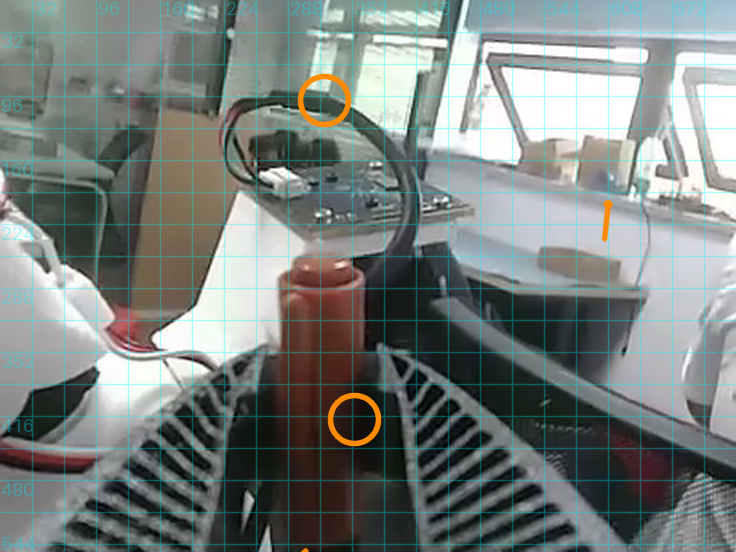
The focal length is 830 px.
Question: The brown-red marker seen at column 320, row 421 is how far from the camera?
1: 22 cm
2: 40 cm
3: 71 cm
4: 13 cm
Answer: 4

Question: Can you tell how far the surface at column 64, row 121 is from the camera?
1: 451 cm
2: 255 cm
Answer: 2

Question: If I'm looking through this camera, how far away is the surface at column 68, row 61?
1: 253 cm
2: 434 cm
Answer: 1

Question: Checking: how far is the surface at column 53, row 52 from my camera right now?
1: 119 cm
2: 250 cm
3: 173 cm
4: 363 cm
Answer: 2

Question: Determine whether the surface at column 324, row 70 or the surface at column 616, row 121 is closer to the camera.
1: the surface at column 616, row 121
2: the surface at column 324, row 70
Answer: 1

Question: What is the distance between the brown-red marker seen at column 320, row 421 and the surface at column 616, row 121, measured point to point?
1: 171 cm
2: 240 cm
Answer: 2

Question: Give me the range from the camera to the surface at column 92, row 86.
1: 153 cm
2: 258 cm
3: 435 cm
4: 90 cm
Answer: 2

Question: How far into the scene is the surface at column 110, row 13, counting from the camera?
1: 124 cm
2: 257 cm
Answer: 2

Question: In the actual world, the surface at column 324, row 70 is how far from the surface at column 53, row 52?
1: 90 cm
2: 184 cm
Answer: 1

